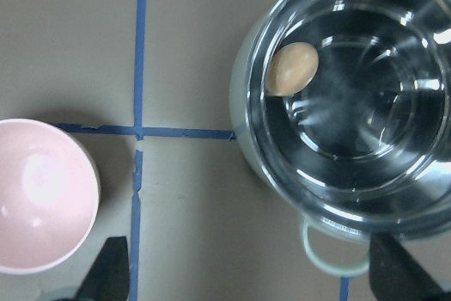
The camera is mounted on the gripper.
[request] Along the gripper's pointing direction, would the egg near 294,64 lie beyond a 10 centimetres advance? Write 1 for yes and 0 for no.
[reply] 1
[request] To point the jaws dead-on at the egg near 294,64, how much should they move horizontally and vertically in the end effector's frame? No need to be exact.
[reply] You'd move 6 centimetres right and 7 centimetres up.
